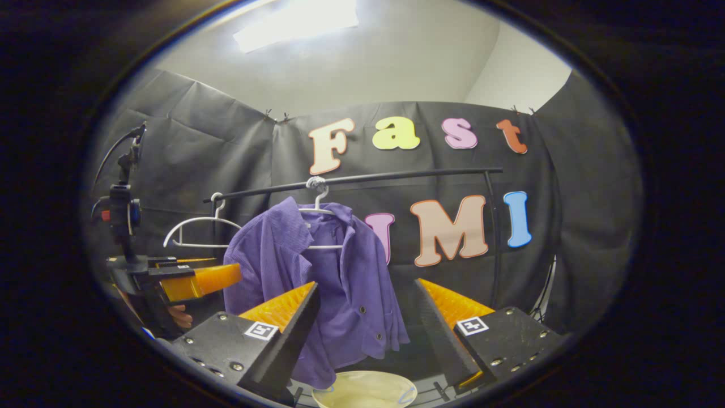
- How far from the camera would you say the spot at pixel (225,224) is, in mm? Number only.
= 650
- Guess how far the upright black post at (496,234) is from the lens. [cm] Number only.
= 36.4
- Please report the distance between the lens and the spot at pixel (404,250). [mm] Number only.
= 728
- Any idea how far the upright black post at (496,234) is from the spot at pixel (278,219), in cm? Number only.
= 52.2
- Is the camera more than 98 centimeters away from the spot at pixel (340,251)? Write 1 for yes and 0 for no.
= 0
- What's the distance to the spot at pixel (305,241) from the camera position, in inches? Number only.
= 14.6
